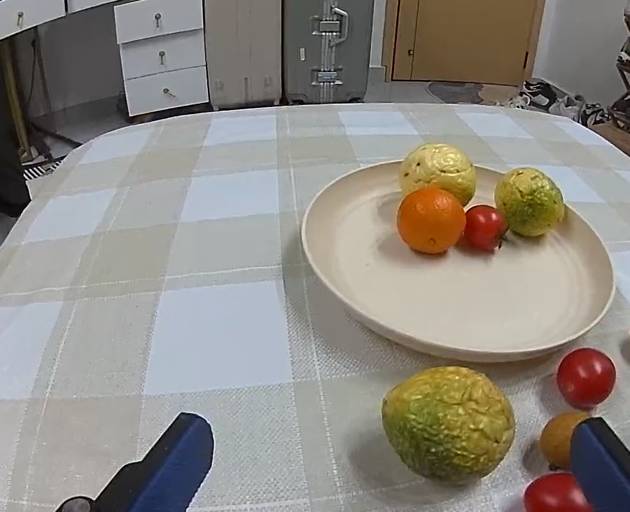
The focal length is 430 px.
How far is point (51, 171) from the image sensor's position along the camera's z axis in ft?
4.883

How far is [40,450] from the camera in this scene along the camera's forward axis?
0.166 metres

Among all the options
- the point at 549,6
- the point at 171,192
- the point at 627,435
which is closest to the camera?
the point at 627,435

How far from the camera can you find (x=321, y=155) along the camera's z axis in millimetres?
394

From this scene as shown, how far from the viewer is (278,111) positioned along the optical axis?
49.6 cm

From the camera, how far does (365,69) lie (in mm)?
1611

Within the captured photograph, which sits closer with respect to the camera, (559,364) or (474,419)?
(474,419)

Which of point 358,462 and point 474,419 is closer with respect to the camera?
point 474,419

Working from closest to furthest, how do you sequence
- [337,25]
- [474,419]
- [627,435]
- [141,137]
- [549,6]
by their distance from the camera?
[474,419] < [627,435] < [141,137] < [337,25] < [549,6]

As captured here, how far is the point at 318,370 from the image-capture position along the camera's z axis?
0.204 meters

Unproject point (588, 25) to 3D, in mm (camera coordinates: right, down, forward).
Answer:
(1355, -1270, 1689)

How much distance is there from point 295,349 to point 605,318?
0.190 meters

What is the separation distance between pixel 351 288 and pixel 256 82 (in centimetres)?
156.3

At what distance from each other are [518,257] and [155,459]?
252mm

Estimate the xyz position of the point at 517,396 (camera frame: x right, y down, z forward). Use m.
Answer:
(0.097, 0.068, 0.184)

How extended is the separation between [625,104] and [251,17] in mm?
1522

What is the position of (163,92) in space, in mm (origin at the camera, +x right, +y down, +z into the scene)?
(-626, -652, 1570)

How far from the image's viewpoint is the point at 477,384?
0.464 feet

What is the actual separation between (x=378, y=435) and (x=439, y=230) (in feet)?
0.418

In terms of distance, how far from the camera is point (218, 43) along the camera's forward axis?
58.41 inches

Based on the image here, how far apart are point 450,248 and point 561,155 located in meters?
0.271

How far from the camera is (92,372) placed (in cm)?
20.4

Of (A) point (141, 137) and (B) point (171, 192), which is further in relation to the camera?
(A) point (141, 137)
